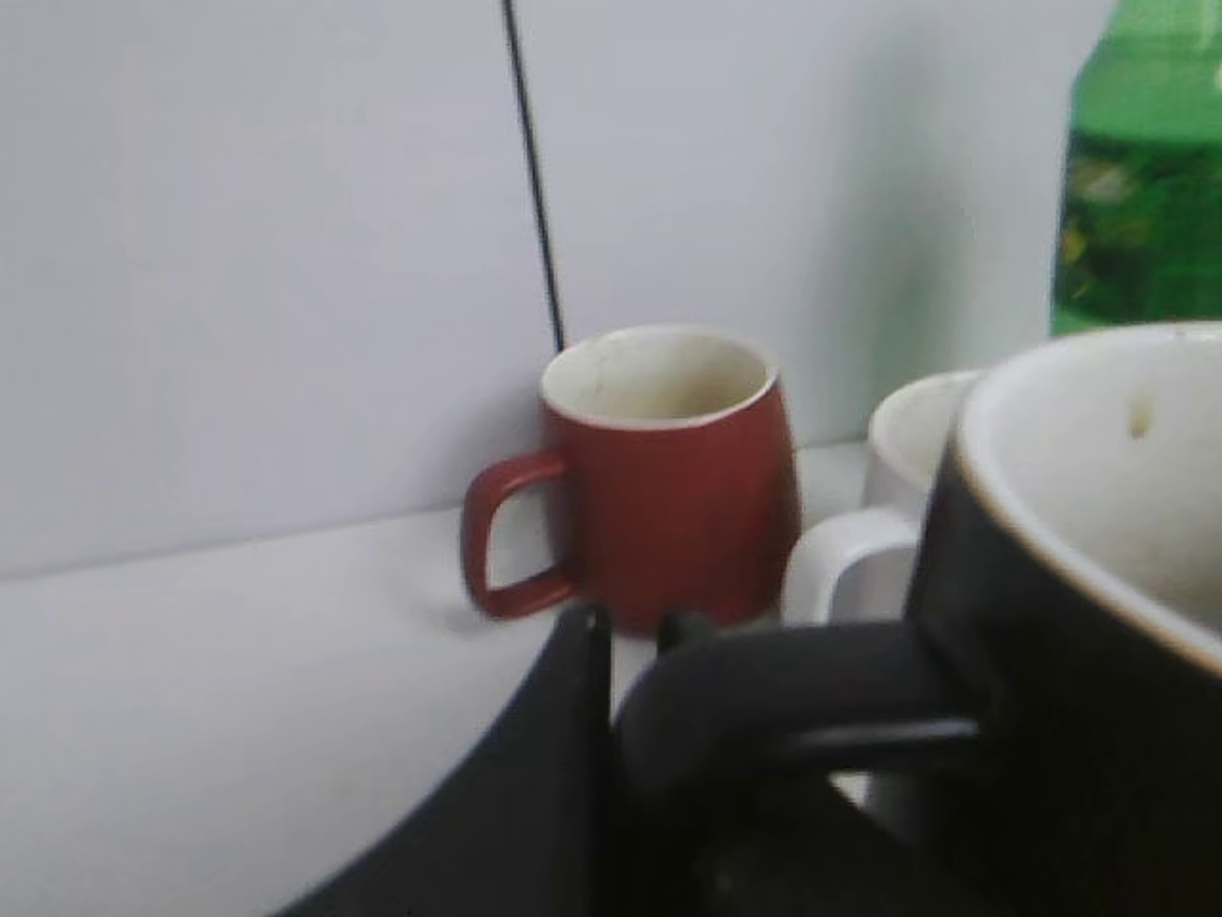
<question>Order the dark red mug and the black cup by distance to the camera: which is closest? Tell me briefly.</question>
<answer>It's the black cup.</answer>
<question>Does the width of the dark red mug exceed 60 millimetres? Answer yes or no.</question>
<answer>Yes.</answer>
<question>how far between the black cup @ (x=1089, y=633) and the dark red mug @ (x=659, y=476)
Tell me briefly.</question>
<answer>~217 millimetres</answer>
